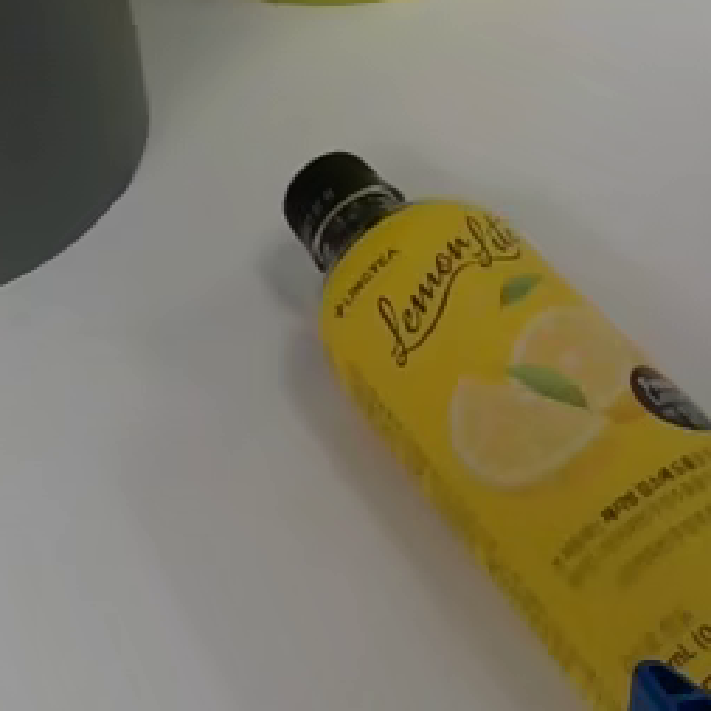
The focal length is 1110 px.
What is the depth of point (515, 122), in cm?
38.5
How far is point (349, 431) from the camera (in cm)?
32.6
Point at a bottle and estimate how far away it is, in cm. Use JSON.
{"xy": [597, 493], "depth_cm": 23.6}
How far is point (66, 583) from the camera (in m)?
0.316
